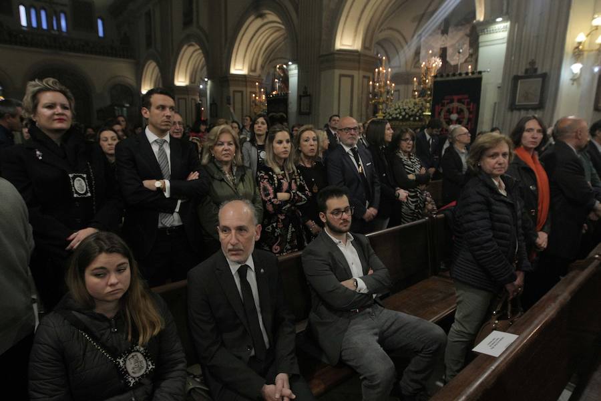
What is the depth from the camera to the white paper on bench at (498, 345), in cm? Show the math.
Opposite edges: (472, 350), (518, 335)
Actual size across the view ≈ 21.4 cm
Size in the image = sqrt((518 - 472)^2 + (350 - 335)^2) = 48 px
Focal length ≈ 370 px
Distance = focal length * actual size / size in the image = 370 * 21.4 / 48 = 165.0 cm
